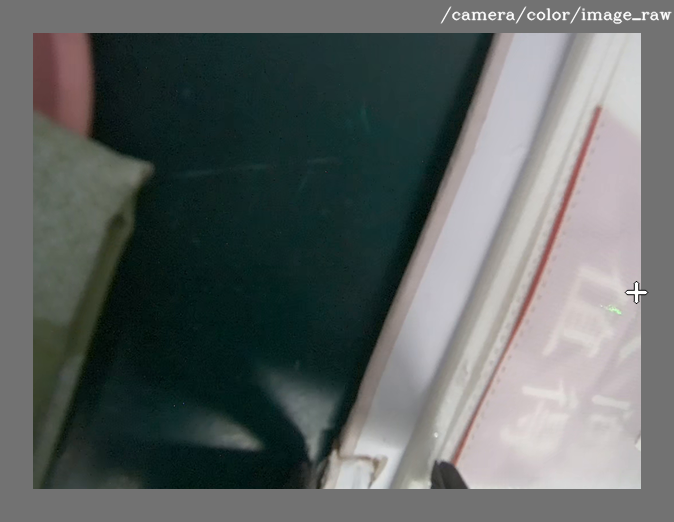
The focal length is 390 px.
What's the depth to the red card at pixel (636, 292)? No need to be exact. 12 cm
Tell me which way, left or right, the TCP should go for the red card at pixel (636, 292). right
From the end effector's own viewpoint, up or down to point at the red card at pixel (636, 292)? up
